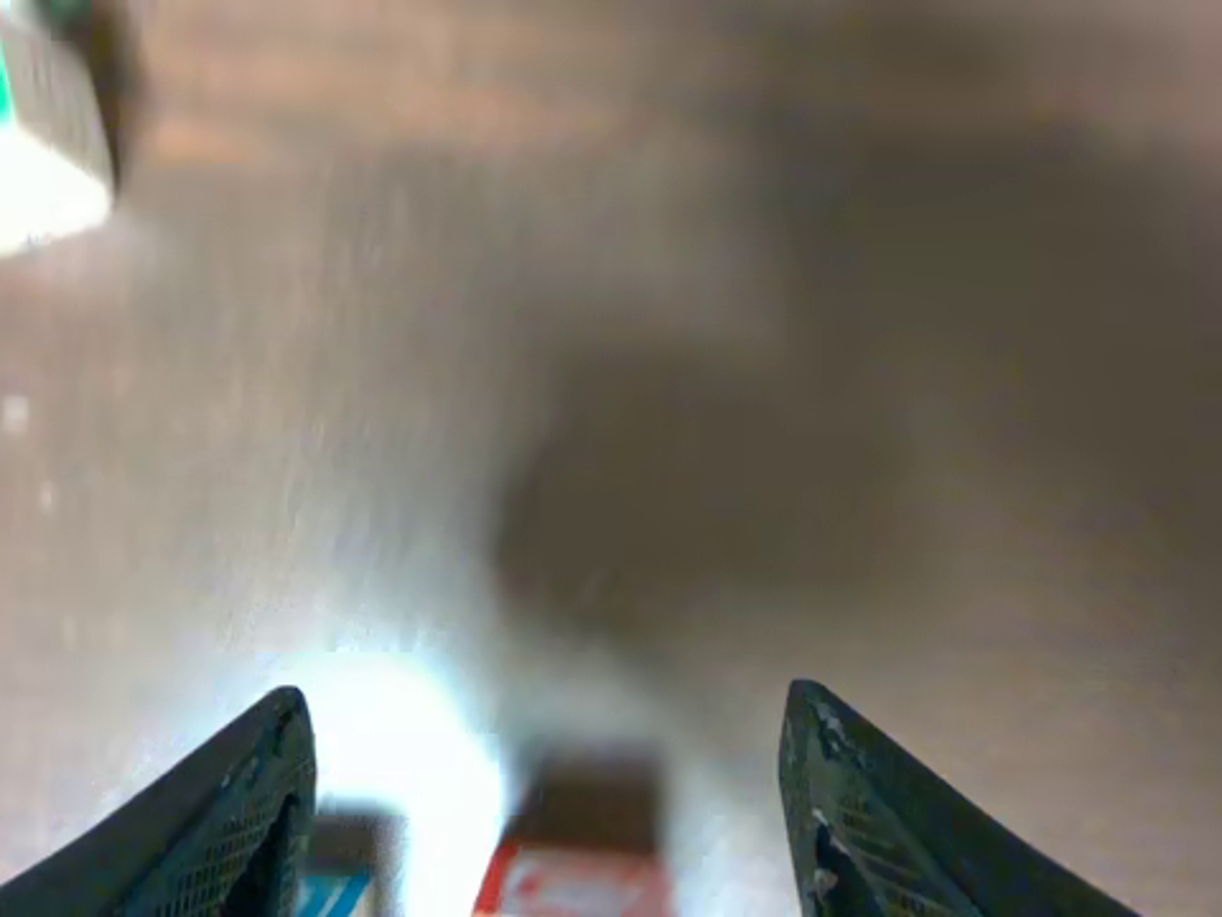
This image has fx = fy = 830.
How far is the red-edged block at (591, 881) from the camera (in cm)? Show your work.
Actual span ≈ 3.2 cm
Edges: (484, 881), (668, 881)
Apparent span = 668 - 484 = 184 px
Depth = focal length · actual span / apparent span = 830 · 3.2 / 184 = 14.4 cm
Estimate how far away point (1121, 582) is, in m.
0.143
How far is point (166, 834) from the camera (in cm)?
6.2
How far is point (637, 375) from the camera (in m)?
0.153
